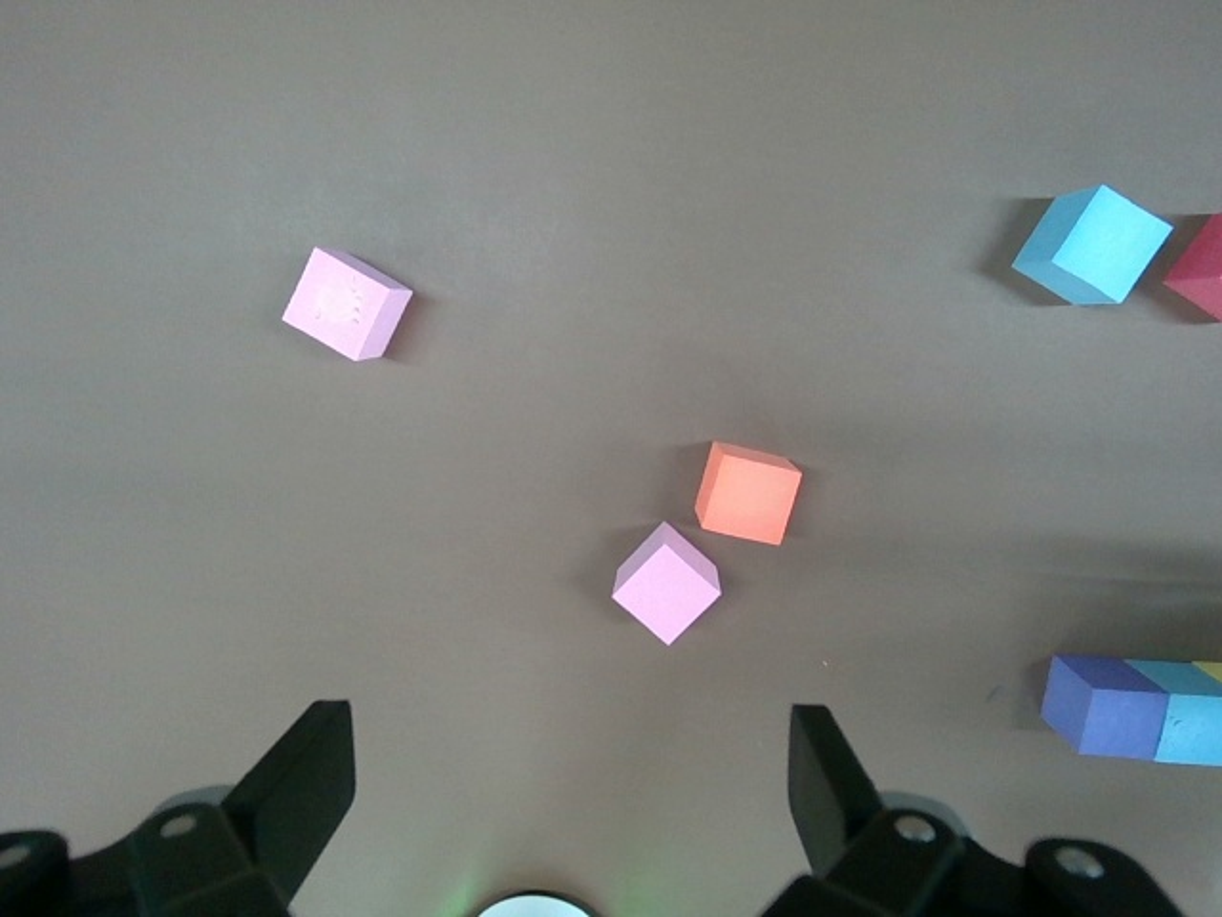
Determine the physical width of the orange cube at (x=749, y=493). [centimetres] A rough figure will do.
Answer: I'd put it at 7 centimetres.
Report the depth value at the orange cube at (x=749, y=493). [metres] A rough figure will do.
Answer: It's 0.56 metres away.
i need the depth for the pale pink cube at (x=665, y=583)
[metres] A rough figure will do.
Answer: Its depth is about 0.57 metres.
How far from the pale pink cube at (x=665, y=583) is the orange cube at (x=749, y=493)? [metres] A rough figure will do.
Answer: My estimate is 0.09 metres.
